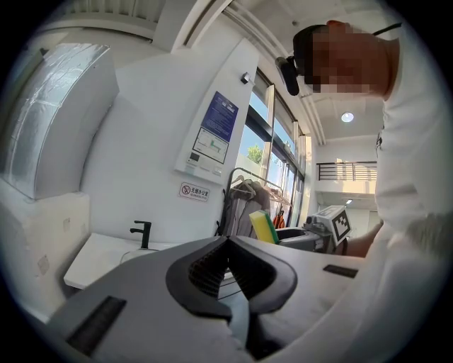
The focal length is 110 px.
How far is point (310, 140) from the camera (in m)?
3.472
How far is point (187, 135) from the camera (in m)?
0.738
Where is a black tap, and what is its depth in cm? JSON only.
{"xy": [144, 231], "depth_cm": 52.3}
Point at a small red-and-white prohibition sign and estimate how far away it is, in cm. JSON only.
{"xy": [193, 191], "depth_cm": 82.6}
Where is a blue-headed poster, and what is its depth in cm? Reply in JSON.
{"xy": [219, 127], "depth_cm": 90.0}
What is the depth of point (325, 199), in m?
3.513
